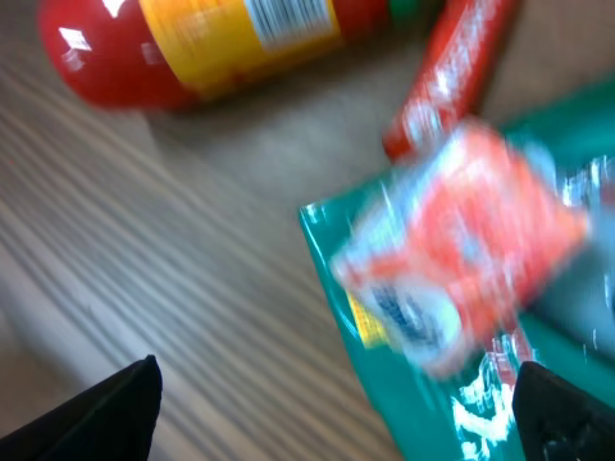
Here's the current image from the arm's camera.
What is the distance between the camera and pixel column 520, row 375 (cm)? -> 8.9 cm
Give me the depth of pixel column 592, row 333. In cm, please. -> 13.3 cm
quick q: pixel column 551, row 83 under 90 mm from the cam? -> no
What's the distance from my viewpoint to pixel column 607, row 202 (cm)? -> 13.7 cm
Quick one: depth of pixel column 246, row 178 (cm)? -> 20.5 cm
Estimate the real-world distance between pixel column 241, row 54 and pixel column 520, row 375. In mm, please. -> 154 mm
